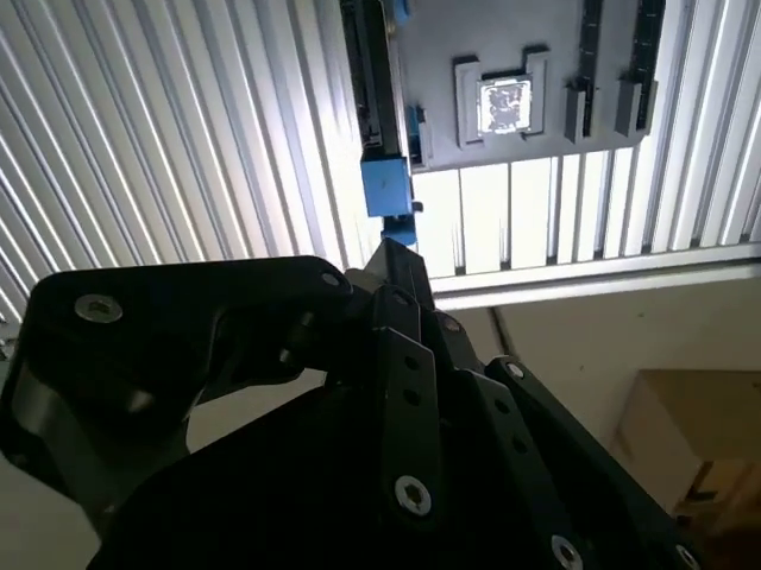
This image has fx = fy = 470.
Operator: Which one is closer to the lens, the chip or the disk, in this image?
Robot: The disk
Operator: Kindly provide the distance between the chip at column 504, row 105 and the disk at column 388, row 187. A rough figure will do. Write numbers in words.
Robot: Six inches
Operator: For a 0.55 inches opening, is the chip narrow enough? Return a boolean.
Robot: False
